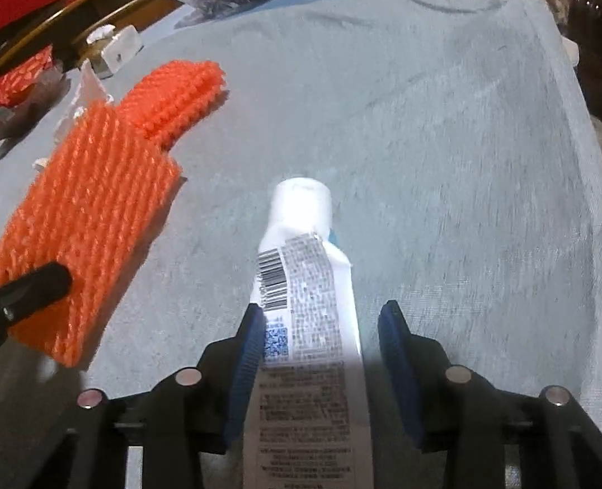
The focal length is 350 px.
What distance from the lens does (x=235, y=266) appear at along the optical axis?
15.6 cm

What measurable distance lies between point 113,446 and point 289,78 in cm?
26.1

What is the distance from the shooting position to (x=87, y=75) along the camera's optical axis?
203 millimetres

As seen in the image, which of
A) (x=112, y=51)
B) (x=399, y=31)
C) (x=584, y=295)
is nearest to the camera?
(x=584, y=295)

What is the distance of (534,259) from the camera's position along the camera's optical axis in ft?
0.35

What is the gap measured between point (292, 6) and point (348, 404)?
38.7 centimetres

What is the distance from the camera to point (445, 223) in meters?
0.14

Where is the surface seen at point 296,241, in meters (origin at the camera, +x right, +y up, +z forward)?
(-0.002, 0.001, 0.131)

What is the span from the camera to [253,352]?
0.10 m

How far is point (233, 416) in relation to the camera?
0.246ft

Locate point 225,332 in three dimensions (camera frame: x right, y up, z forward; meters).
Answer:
(-0.031, -0.037, 0.137)

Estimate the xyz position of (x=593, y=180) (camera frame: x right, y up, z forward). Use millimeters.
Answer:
(117, 24, 99)

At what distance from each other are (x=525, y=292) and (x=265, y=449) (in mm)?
107

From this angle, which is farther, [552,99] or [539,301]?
[552,99]

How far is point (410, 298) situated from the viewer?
0.12 metres

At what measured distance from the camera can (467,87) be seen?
0.598 ft

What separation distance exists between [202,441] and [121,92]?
45.7 cm

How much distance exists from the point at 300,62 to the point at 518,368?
27.1 centimetres

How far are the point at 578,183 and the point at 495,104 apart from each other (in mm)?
82

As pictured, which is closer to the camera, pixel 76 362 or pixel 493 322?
pixel 493 322

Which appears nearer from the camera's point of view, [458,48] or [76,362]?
[76,362]

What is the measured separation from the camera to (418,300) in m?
0.12

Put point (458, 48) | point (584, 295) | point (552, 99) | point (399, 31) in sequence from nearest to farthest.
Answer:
point (584, 295)
point (552, 99)
point (458, 48)
point (399, 31)
